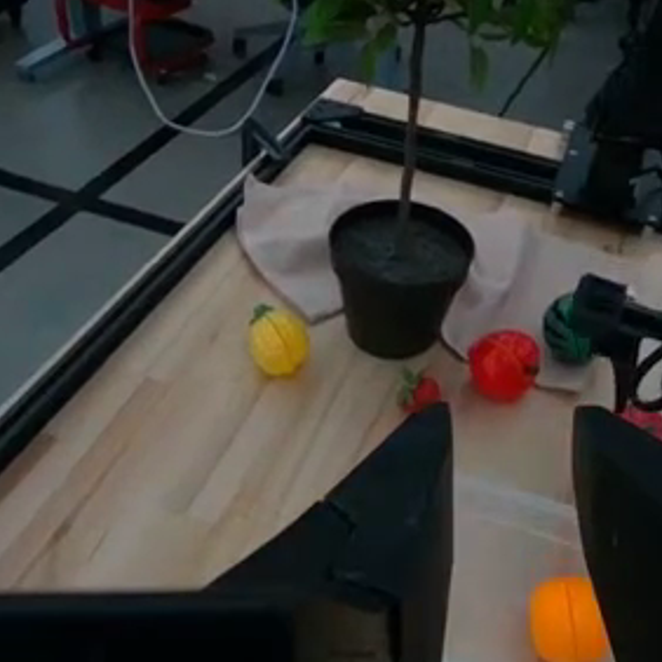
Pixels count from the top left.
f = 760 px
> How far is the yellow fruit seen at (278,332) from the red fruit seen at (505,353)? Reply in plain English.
In the real scene, the yellow fruit seen at (278,332) and the red fruit seen at (505,353) are separated by 18.4 centimeters, point to point.
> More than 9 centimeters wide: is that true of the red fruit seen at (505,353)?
no
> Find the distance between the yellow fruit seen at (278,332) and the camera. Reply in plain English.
The yellow fruit seen at (278,332) has a depth from the camera of 61.3 centimeters.
